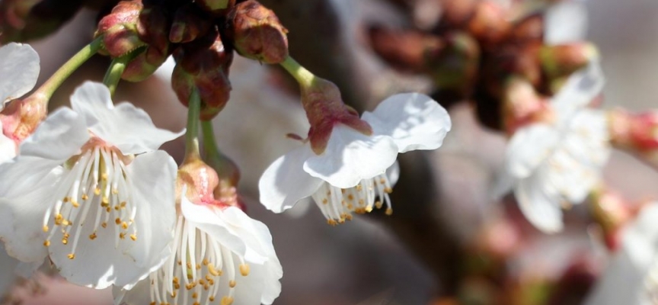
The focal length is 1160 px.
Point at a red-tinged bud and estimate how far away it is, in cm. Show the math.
Position in the image: (203, 73)
Edge pixels: (202, 38), (206, 120)
Span in the image = √((206 − 202)² + (120 − 38)²) = 82 px
Actual span ≈ 1.1 cm
Depth = focal length × actual span / span in the image = 1160 × 1.1 / 82 = 15.6 cm
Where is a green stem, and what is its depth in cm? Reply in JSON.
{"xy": [193, 126], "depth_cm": 15.0}
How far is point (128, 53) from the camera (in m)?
0.148
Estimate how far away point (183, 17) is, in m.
0.150
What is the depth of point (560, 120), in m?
0.199
